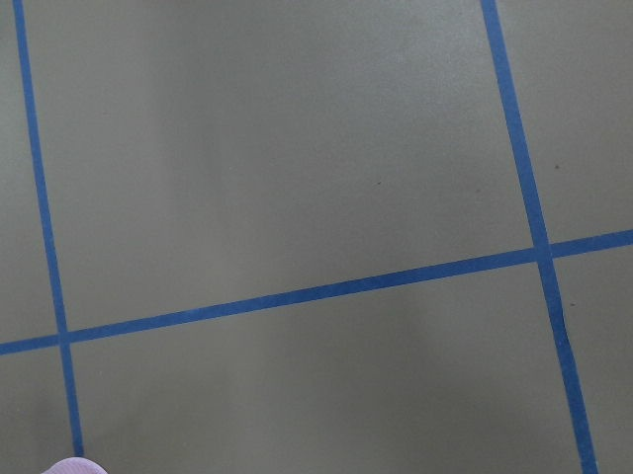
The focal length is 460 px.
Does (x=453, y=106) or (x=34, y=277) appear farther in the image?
(x=34, y=277)

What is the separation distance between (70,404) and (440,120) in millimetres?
388

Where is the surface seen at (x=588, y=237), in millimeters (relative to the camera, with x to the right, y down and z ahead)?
(187, 1, 313)

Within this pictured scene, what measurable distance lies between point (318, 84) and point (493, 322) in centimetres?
22.2

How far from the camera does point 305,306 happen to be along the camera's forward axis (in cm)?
35.4

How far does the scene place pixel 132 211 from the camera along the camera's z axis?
1.282 feet

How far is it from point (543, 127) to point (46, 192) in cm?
41.5

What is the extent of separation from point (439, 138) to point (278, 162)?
125 millimetres

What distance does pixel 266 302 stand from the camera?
0.361 meters

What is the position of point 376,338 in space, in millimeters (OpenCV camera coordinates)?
(45, 77, 342)

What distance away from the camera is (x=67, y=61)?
0.411m

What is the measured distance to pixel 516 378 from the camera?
0.319 m

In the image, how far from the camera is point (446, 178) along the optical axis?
335 mm

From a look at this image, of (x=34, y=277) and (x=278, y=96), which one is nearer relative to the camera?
(x=278, y=96)

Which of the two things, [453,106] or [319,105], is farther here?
[319,105]

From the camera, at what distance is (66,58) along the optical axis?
1.351 feet

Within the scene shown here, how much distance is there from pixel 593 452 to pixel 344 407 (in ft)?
0.562

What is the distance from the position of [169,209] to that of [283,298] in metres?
0.123

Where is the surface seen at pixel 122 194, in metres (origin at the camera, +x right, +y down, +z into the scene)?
(-0.168, -0.036, 0.394)

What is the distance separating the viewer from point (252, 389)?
0.361m

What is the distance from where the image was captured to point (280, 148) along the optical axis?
0.364 m
